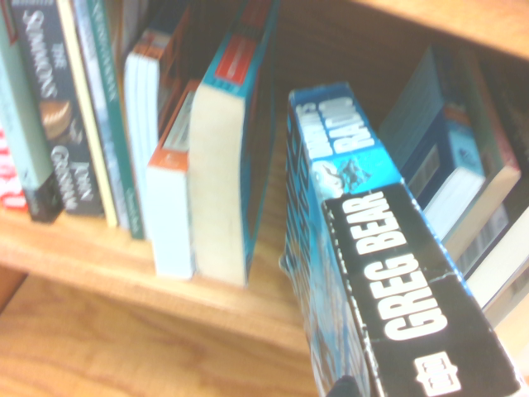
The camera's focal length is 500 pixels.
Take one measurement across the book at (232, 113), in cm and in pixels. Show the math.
Actual size ≈ 17.5 cm
Opposite edges: (227, 282), (236, 17)
Size in the image = sqrt((236 - 227)^2 + (282 - 17)^2) = 265 px
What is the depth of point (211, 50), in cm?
41.1
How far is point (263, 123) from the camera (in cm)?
37.0
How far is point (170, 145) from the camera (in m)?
0.294
